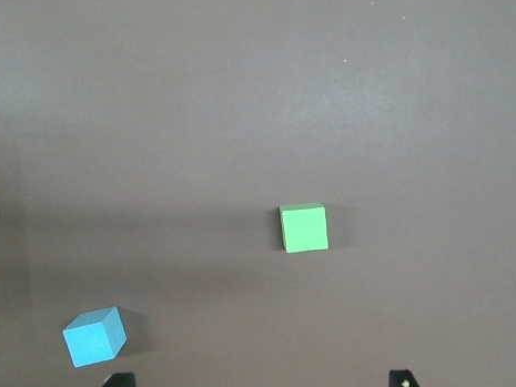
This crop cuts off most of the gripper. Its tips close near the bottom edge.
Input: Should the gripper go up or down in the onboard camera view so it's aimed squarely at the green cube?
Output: up
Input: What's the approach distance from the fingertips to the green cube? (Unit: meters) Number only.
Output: 0.431
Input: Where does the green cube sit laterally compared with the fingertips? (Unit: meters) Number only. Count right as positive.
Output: 0.030
